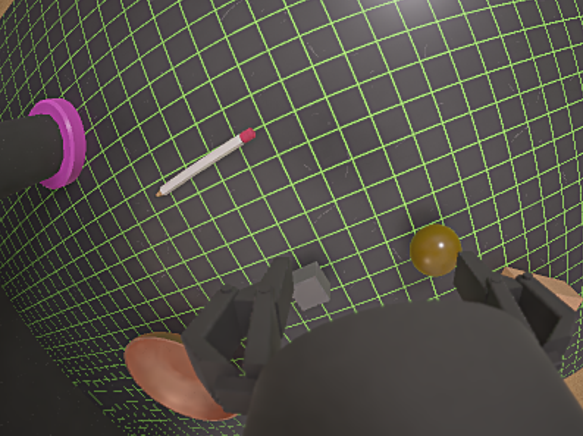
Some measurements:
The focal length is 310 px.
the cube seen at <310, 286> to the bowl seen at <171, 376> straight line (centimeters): 25.1
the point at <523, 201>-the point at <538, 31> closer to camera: point at <538, 31>
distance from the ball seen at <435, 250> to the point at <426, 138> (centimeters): 8.7
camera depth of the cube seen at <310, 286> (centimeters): 25.0
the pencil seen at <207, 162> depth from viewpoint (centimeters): 24.2
